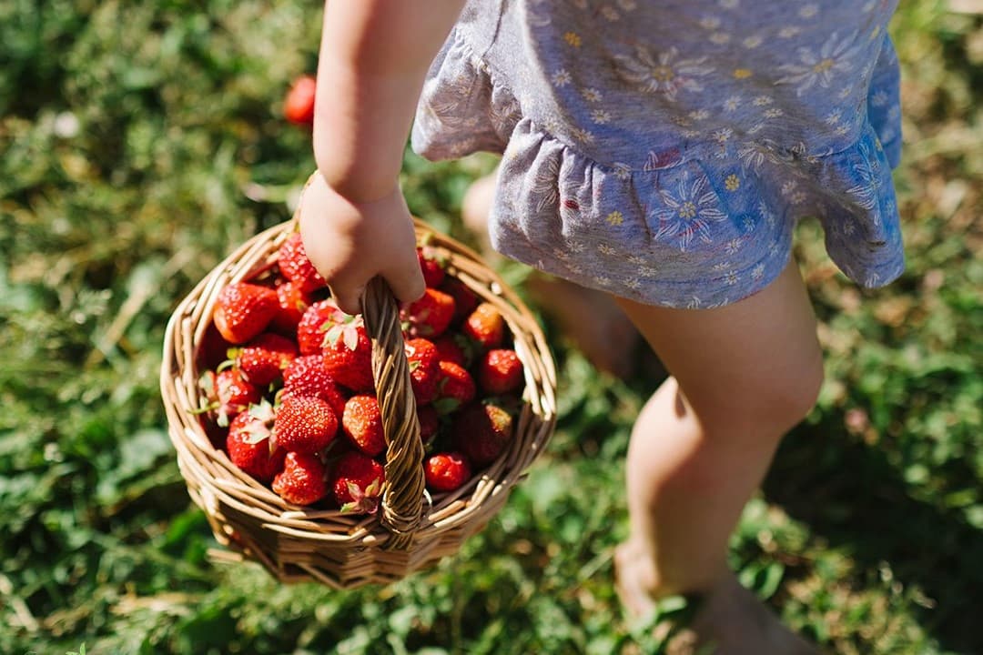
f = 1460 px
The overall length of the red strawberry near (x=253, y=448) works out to 4.3 centimeters.
